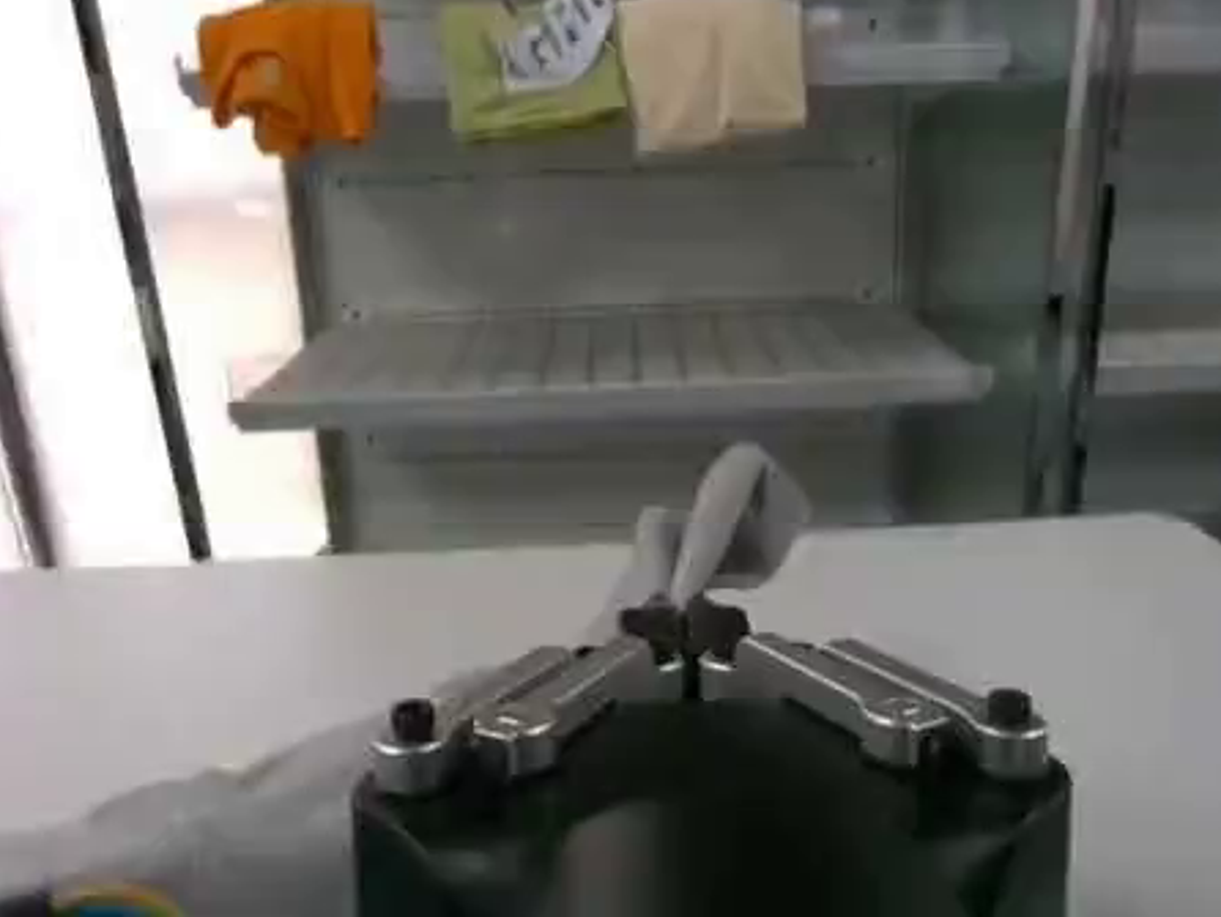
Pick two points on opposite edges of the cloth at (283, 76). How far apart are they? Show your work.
True span ≈ 18.4 cm
Edge pixels: (204, 83), (376, 69)
Apparent span = sqrt((376 - 204)^2 + (83 - 69)^2) = 173 px
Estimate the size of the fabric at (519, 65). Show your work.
True span ≈ 17.9 cm
Edge pixels: (447, 74), (616, 54)
Apparent span = sqrt((616 - 447)^2 + (74 - 54)^2) = 170 px
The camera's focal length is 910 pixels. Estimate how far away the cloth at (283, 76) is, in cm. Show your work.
Distance from the camera = focal length * true span / apparent span = 910 * 18.4 / 173 = 96.8 cm
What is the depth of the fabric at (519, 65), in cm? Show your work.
Distance from the camera = focal length * true span / apparent span = 910 * 17.9 / 170 = 95.8 cm
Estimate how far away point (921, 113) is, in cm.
130.6
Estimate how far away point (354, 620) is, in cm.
47.4
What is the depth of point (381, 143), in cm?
133.5
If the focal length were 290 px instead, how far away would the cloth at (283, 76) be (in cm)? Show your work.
Distance from the camera = focal length * true span / apparent span = 290 * 18.4 / 173 = 30.8 cm
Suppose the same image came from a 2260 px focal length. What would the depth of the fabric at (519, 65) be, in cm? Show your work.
Distance from the camera = focal length * true span / apparent span = 2260 * 17.9 / 170 = 238.0 cm
